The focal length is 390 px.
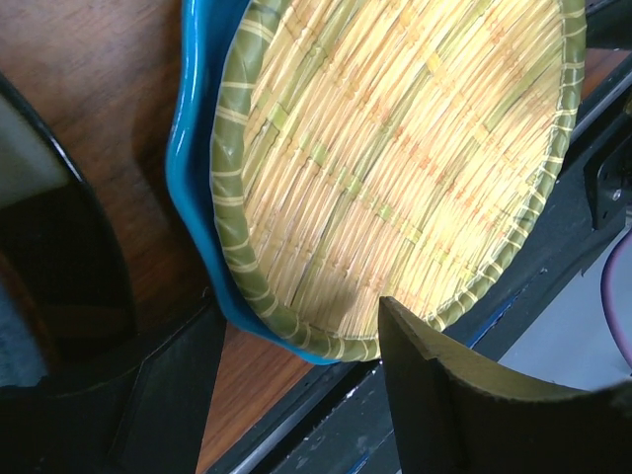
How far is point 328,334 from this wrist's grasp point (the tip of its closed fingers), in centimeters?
1.8

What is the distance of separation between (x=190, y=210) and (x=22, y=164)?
1.59 inches

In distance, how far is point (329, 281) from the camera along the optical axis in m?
0.149

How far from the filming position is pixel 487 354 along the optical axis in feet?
0.965

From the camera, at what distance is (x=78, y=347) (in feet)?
0.363

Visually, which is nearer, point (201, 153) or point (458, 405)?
point (458, 405)

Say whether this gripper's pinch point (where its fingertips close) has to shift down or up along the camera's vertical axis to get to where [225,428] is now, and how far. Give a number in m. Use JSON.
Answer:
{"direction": "down", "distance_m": 0.067}

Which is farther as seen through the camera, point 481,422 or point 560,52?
point 560,52

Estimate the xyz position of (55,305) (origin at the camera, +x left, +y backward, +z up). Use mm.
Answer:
(72, -103, -18)

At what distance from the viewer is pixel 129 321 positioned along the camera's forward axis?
114mm

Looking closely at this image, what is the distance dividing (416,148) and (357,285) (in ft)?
0.201

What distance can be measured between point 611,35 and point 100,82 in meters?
0.206

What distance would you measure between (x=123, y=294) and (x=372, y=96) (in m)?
0.102

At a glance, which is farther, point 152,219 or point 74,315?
point 152,219

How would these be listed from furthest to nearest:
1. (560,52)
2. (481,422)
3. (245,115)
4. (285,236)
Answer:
(560,52)
(285,236)
(245,115)
(481,422)

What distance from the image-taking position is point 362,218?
15.3 centimetres

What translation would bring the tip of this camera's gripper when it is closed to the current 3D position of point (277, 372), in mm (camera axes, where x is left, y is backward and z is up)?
(14, -43, -42)

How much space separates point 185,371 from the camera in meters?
0.103

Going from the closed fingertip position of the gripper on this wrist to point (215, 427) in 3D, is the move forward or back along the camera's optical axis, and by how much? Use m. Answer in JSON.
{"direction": "forward", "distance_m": 0.034}

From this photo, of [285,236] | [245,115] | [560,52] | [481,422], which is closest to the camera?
[481,422]

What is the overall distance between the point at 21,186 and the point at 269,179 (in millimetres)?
61

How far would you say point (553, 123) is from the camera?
18.6 cm

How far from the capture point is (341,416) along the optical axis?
0.752 feet

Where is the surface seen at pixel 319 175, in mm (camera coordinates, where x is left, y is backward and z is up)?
(1, -132, 22)

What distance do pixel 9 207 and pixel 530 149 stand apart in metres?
0.205

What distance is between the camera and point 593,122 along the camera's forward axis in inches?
10.32

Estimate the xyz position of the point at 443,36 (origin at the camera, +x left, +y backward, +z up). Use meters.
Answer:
(-0.044, -0.139, 0.074)
